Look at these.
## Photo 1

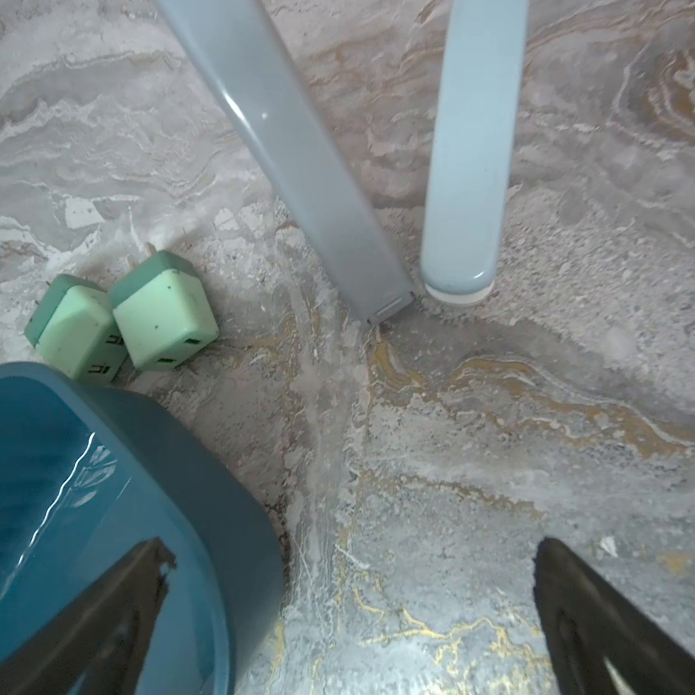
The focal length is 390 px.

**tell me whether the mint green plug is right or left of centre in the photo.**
left

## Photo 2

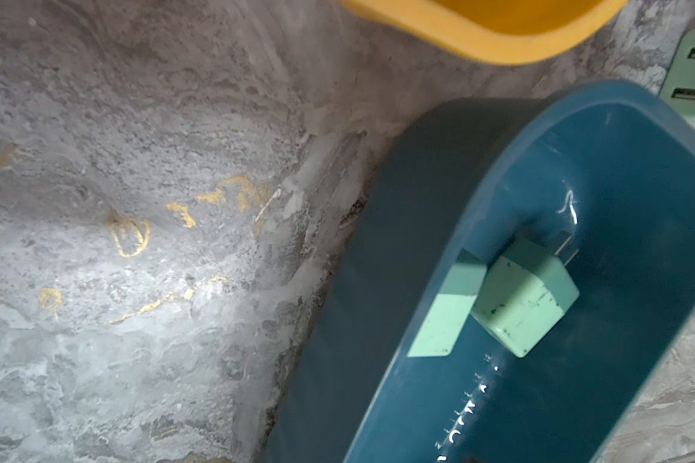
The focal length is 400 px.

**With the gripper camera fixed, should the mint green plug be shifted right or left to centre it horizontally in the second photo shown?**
left

